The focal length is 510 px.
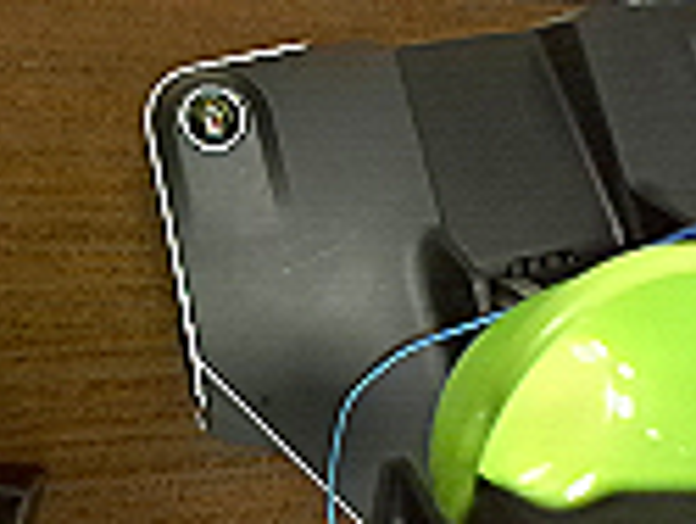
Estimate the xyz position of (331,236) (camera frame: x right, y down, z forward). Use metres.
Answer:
(-0.014, -0.021, 0.421)

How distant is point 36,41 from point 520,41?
60.2cm

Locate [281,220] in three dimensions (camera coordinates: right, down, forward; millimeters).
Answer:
(-55, -35, 417)

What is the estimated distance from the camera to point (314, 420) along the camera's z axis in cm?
39.6

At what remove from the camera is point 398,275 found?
1.385ft

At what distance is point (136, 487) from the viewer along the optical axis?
0.645 m

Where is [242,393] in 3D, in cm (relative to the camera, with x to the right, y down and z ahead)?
(-8.2, 10.2, 39.2)

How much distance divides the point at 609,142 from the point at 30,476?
769 mm

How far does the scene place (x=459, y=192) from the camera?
48.8cm

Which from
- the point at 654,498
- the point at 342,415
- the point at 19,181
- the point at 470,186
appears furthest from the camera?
the point at 19,181

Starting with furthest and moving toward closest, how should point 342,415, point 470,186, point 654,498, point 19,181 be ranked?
point 19,181
point 470,186
point 342,415
point 654,498

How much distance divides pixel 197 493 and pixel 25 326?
0.309 m

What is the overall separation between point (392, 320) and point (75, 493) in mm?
502

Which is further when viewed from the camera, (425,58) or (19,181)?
(19,181)

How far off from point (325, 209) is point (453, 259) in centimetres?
11.5

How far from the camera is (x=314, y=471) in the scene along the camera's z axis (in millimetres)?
388

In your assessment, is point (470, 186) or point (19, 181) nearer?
point (470, 186)

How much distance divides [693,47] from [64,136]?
735 mm

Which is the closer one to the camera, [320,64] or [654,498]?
[654,498]

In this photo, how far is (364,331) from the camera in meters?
0.411

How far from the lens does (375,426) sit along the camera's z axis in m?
0.398

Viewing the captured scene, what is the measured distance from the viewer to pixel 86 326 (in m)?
0.640

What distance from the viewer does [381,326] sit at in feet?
1.354
